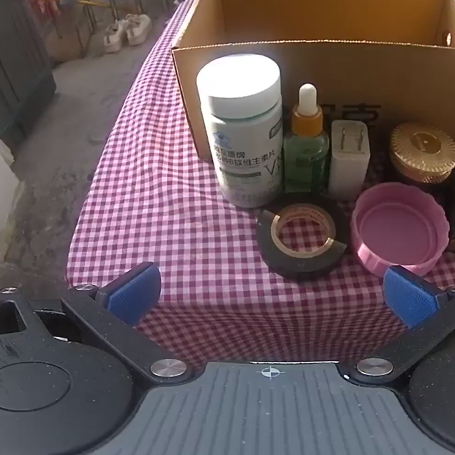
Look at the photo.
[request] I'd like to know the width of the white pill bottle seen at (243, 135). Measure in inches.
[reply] It's about 1.8 in across.
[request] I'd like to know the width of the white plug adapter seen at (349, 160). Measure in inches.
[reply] It's about 1.0 in across.
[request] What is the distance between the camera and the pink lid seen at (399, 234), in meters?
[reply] The pink lid seen at (399, 234) sits about 0.230 m away.
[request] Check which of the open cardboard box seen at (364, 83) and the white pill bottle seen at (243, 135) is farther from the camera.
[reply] The open cardboard box.
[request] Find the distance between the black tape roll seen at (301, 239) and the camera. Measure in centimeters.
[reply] 23.2 cm or so.
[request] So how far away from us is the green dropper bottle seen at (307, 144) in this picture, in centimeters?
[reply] 22.1 cm.
